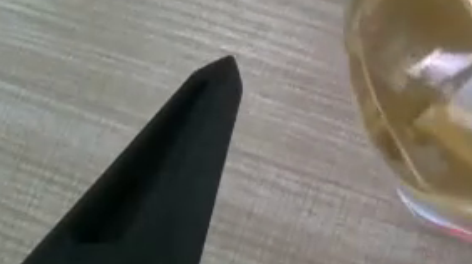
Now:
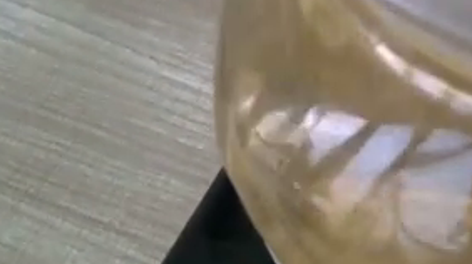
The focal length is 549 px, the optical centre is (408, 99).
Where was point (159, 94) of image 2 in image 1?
[199, 7]
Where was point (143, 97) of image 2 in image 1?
[184, 10]
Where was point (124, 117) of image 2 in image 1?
[169, 30]
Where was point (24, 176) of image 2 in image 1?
[83, 86]
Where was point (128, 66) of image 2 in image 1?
out of view
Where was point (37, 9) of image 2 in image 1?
out of view
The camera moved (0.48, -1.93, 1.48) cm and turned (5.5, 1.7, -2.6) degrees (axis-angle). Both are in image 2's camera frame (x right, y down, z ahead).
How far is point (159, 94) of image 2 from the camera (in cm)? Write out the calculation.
Same point in image 1: (199, 7)
Lens distortion: small
Without the rotation = (199, 7) rotated by (-5.5, -1.7, 2.6) degrees = (186, 50)
Disparity in y = 50 - 94 = -44 px
Pixels from centre = 50 - 99 = -49 px
Depth = (focal length · move down - pixels from centre · move ahead) / disparity = (549 · (-1.93) - (-49) · 1.48) / (-44) = (-1059.57 - (-72.52)) / (-44) = -987.05 / (-44) = 22.4 cm
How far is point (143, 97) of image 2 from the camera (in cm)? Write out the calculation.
Same point in image 1: (184, 10)
Lens distortion: small
Without the rotation = (184, 10) rotated by (-5.5, -1.7, 2.6) degrees = (171, 52)
Disparity in y = 52 - 97 = -45 px
Pixels from centre = 52 - 99 = -47 px
Depth = (focal length · move down - pixels from centre · move ahead) / disparity = (549 · (-1.93) - (-47) · 1.48) / (-45) = (-1059.57 - (-69.56)) / (-45) = -990.01 / (-45) = 22.0 cm
